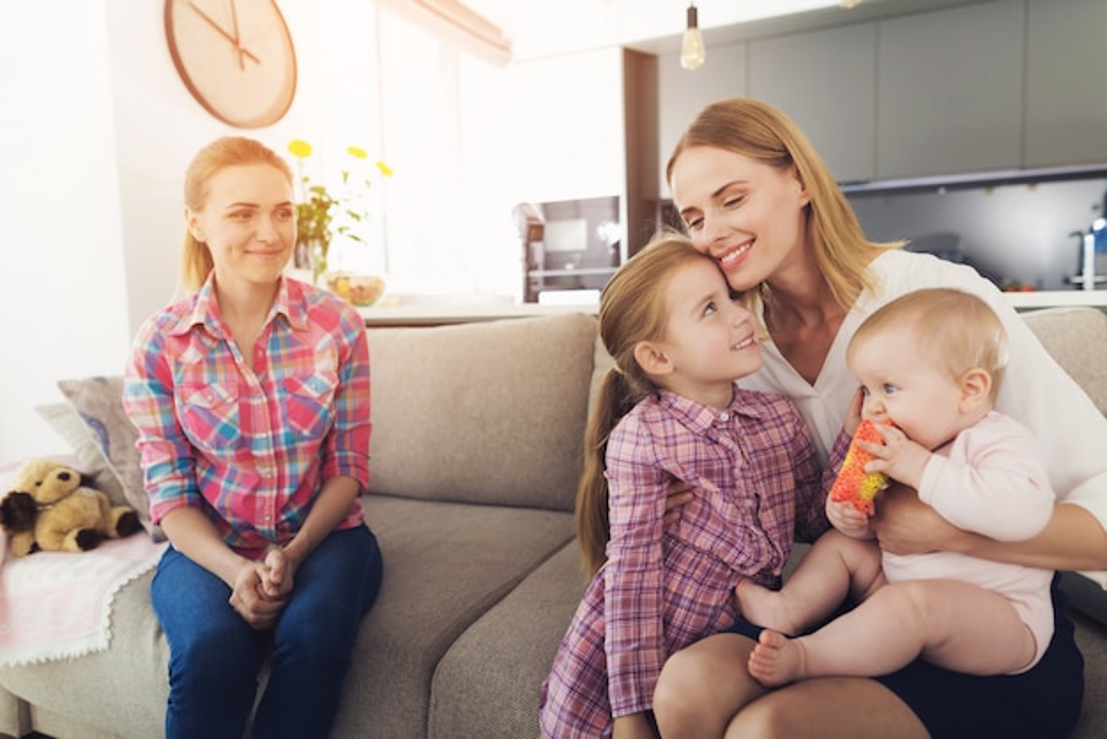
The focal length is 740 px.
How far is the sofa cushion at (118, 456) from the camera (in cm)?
160.3
